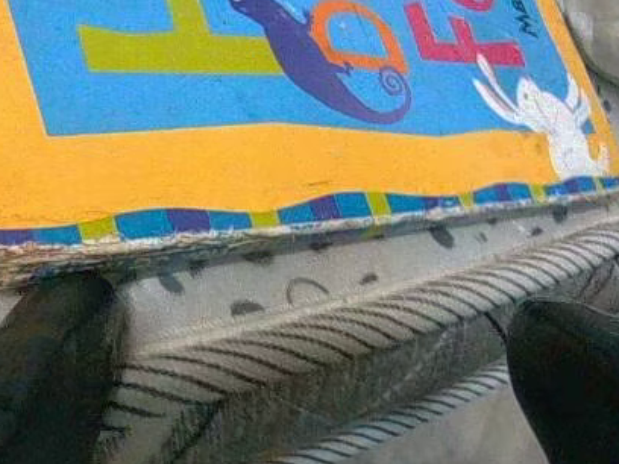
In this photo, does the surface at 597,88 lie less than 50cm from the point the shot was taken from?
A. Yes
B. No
A
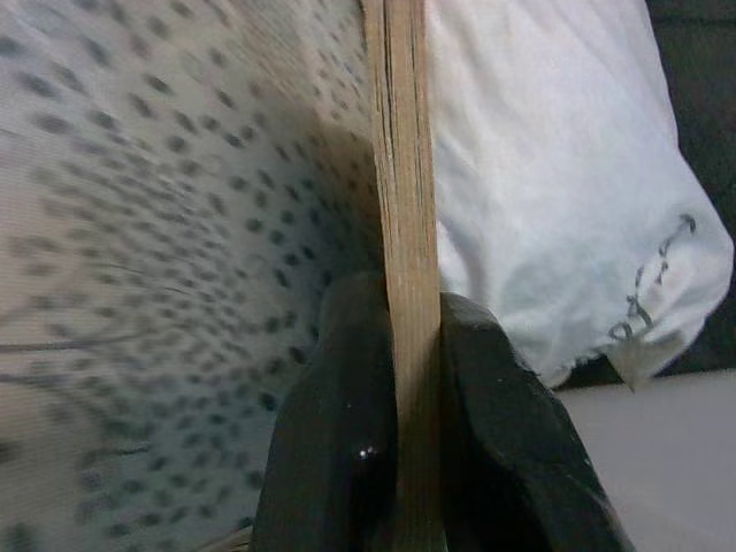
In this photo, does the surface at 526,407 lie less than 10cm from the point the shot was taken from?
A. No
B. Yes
B
